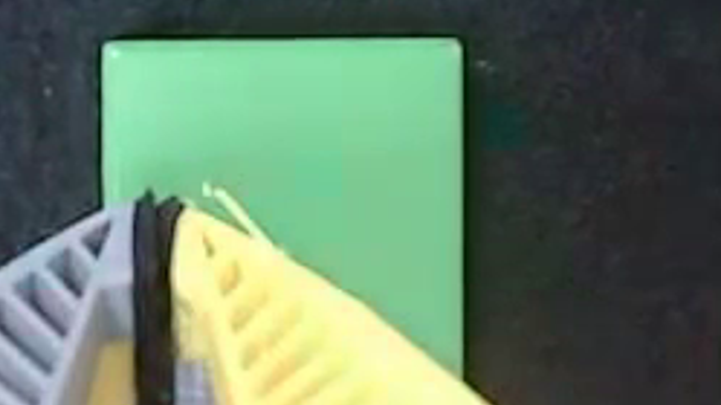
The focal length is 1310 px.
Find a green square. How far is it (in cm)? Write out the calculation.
Location: (282, 163)
Edges: (105, 205), (464, 205)
Apparent size = 464 - 105 = 359 px
Real size ≈ 3.5 cm
Distance from the camera = focal length · real size / apparent size = 1310 · 3.5 / 359 = 12.8 cm
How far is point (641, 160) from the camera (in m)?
0.135
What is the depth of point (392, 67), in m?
0.126
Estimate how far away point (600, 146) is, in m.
0.135
